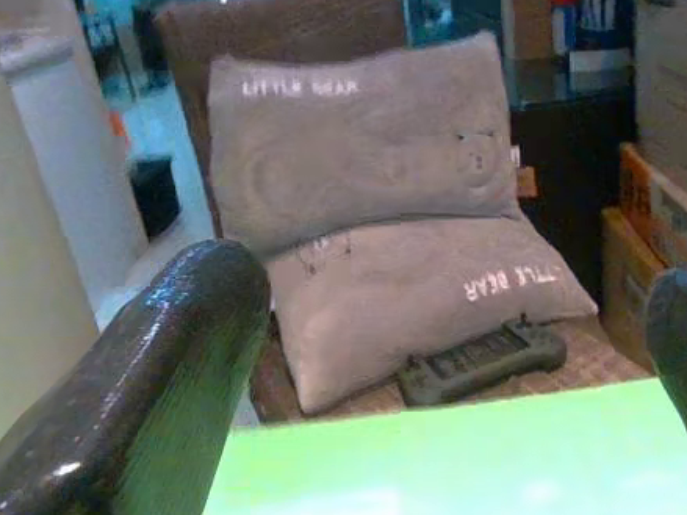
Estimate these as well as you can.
What's the range from the camera to the surface at (540, 489)? No need to be exact.
Around 44 cm.
Of the surface at (212, 421) and the surface at (499, 315), is the latter farther from the camera?
Yes
the camera and the surface at (187, 274) less than 7 cm apart?
No
Where along the depth axis is the surface at (215, 343), counting from the camera? No need to be exact.
About 8 cm from the camera.
Range to the surface at (669, 99)? No need to be exact.
It's about 101 cm away.
From this vantage point, how far off is the surface at (176, 25)? No need to be exact.
86 cm.
